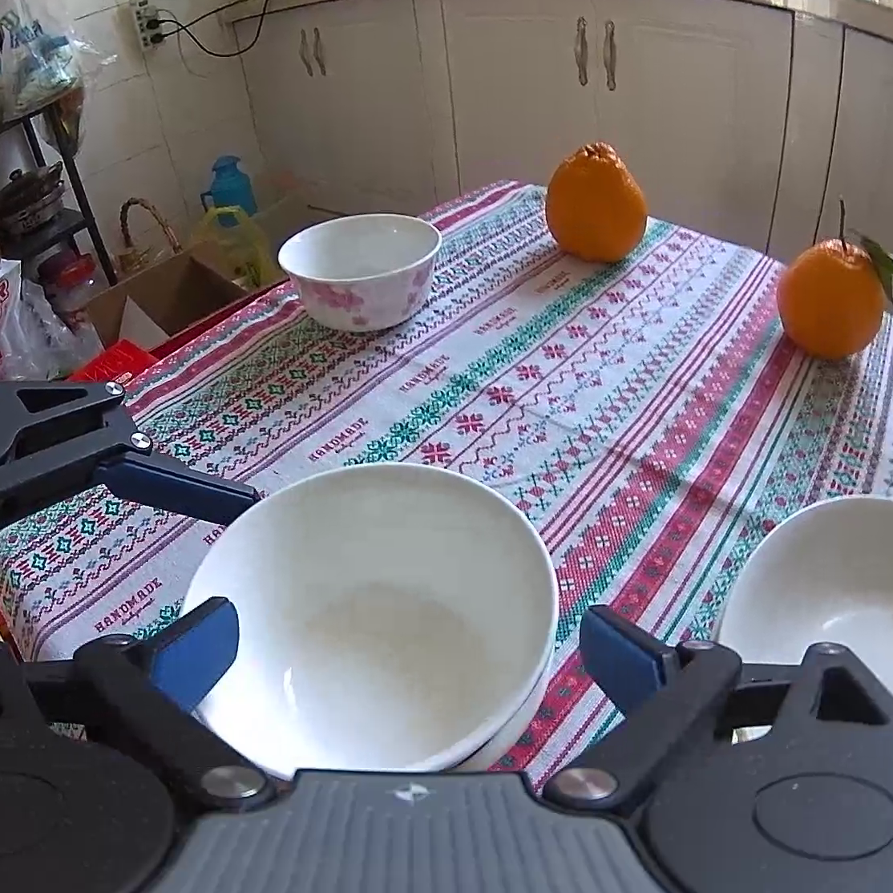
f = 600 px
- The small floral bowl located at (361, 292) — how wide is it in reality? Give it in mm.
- It measures about 86mm.
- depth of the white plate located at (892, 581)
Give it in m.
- Depth: 0.202m.
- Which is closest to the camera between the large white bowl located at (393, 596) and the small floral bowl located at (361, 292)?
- The nearer one is the large white bowl.
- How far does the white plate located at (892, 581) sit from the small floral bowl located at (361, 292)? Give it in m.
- That's roughly 0.327m.
